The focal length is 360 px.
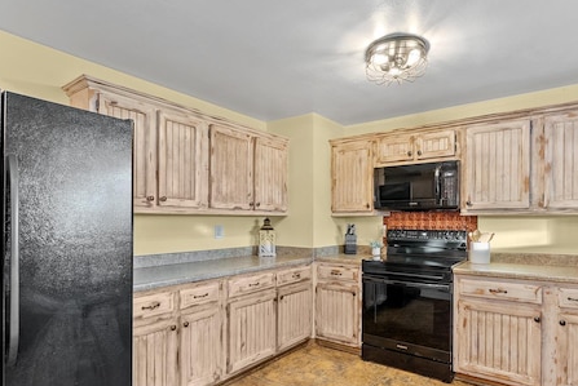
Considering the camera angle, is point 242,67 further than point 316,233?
No

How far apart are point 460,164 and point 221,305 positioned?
2.36 meters

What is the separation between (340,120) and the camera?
405 centimetres

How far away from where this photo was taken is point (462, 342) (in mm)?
2689

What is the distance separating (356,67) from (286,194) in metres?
1.55

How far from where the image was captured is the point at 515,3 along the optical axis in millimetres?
1874

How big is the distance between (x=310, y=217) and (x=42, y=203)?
247 centimetres

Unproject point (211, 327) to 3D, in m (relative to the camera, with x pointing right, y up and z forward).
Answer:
(-0.56, -0.98, 2.55)

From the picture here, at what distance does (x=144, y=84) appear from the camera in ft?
9.84

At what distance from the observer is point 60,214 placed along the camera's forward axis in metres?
1.64

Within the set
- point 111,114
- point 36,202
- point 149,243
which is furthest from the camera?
point 149,243

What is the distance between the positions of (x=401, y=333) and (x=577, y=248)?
1599 mm

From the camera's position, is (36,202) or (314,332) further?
(314,332)

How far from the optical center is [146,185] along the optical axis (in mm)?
2568

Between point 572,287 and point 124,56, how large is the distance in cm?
345

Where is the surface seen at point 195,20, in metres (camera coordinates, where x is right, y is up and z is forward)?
(-0.52, 0.97, 2.12)

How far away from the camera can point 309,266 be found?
351 centimetres

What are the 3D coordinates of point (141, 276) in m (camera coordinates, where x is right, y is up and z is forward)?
(-1.00, -0.58, 2.45)

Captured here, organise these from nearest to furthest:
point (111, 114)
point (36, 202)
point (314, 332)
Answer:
point (36, 202) < point (111, 114) < point (314, 332)

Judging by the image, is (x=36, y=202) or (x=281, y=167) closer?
(x=36, y=202)

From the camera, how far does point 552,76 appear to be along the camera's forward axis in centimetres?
277

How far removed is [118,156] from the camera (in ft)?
6.15

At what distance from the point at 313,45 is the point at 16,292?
206 cm
